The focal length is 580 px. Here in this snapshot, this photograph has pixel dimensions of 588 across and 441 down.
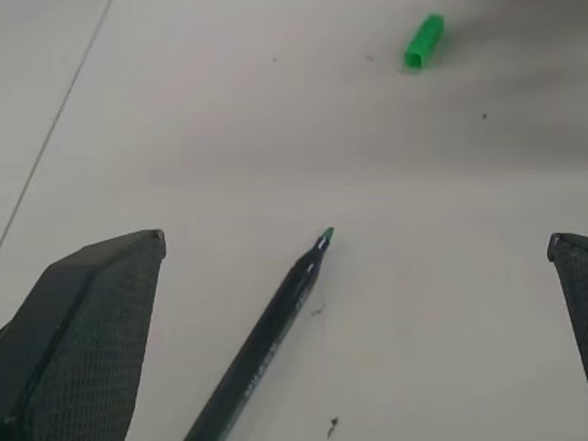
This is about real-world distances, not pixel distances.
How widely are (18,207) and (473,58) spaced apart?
0.735ft

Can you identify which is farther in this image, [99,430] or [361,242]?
[361,242]

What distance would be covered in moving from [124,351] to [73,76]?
0.288 metres

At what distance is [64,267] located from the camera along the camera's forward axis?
0.076 m

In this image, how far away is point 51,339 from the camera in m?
0.064

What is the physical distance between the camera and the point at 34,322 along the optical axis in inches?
2.62

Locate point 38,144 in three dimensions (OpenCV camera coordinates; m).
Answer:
(-0.133, -0.040, 0.300)

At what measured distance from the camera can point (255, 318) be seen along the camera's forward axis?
0.677ft

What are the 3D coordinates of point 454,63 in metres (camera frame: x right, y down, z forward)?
(0.073, -0.072, 0.257)

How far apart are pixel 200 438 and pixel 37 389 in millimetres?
127

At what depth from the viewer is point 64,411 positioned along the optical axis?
6.5 centimetres

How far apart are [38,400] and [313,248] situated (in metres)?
0.154

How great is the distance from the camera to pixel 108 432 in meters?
0.076

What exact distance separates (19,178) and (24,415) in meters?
0.258

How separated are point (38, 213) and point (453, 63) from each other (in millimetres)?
204

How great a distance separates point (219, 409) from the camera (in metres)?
0.181

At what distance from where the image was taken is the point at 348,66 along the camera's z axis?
273 millimetres

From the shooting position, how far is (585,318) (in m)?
0.090

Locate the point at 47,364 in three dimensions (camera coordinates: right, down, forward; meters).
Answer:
(-0.026, 0.015, 0.062)
